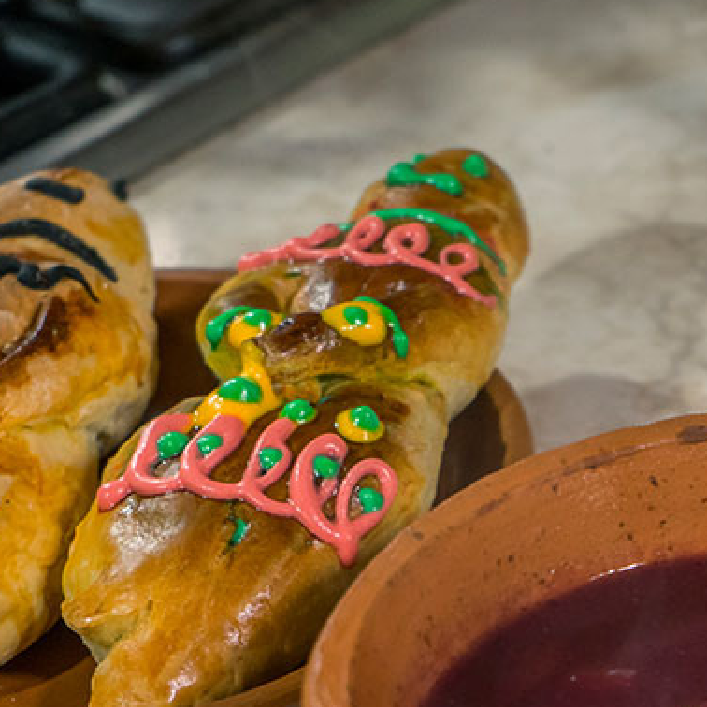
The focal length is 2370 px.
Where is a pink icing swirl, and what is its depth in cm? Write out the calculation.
Location: (260, 477)
Edge pixels: (133, 455), (391, 500)
Size in pixels = √((391 - 133)² + (500 - 455)²) = 262 px
True size ≈ 5.7 cm
Depth = focal length · true size / size in pixels = 2370 · 5.7 / 262 = 51.6 cm
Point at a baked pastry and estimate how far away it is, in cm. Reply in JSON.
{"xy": [292, 442], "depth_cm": 52.1}
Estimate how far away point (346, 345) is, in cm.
54.0
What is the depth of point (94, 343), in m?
0.576
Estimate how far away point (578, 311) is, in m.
0.685
